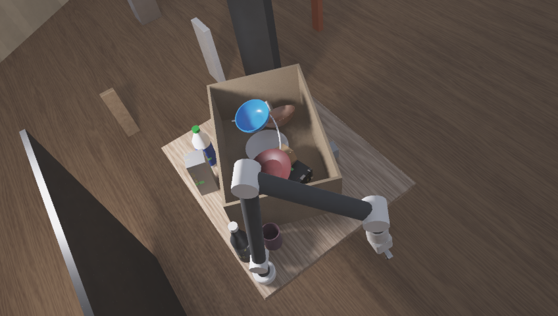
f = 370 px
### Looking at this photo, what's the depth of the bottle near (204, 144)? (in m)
~1.47 m

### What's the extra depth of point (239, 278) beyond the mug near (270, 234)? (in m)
~0.72 m

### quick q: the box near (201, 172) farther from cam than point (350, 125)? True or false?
false

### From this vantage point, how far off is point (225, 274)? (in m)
~2.11 m

